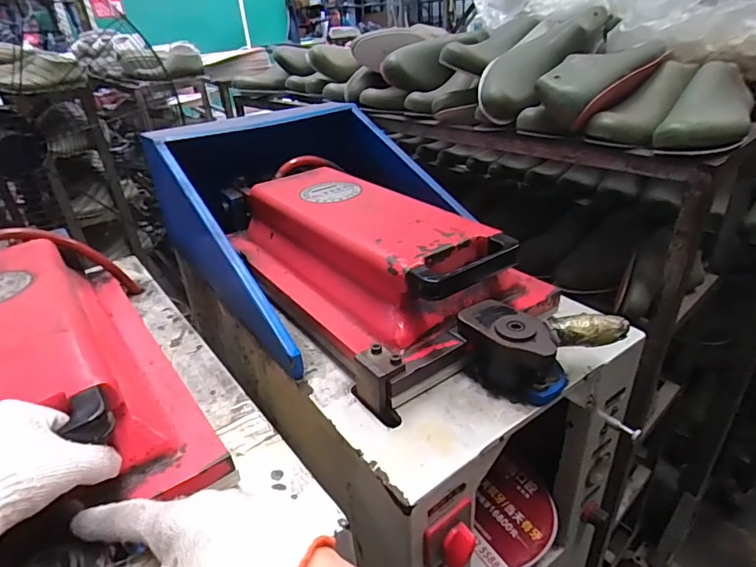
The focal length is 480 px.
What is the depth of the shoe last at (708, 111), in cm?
60.7
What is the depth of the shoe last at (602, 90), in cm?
66.8
